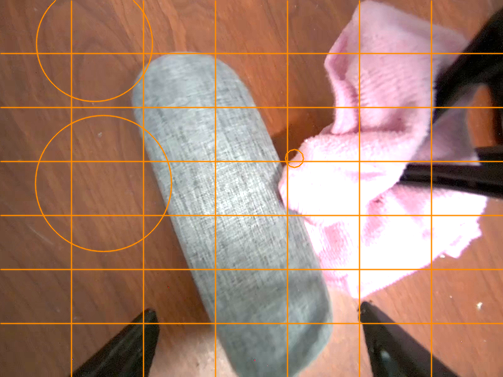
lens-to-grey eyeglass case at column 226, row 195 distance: 9cm.
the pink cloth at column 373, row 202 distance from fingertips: 7cm.
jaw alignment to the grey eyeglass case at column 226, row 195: Left by 2cm / up by 4cm.
